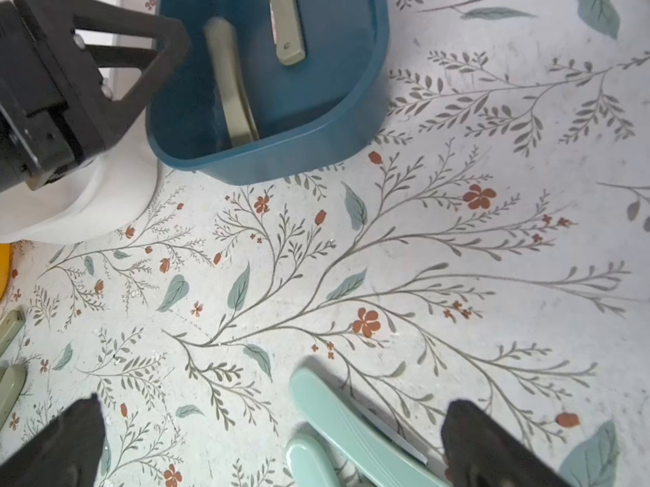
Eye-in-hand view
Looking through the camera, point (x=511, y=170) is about 21.4cm away.
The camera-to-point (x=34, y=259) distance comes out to 35.2cm.
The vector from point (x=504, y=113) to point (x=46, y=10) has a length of 23.8cm.
